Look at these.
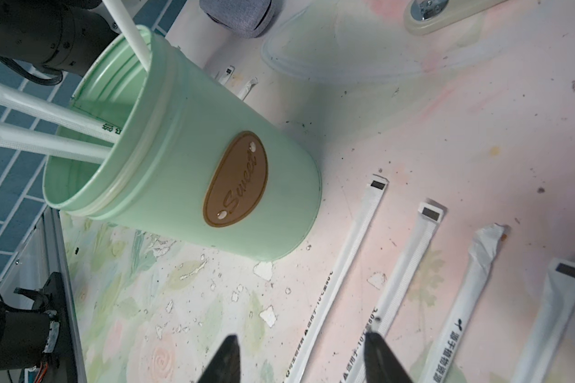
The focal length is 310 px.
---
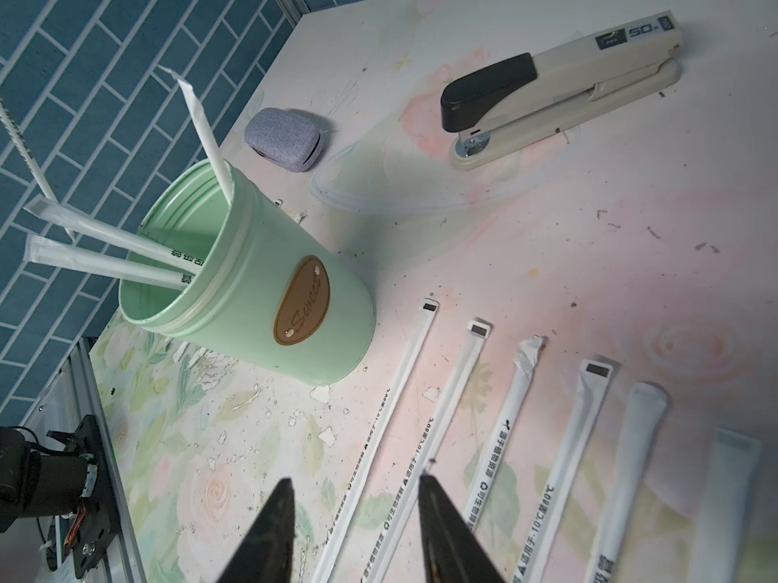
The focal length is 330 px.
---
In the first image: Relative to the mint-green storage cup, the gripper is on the right.
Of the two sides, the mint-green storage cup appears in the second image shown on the left.
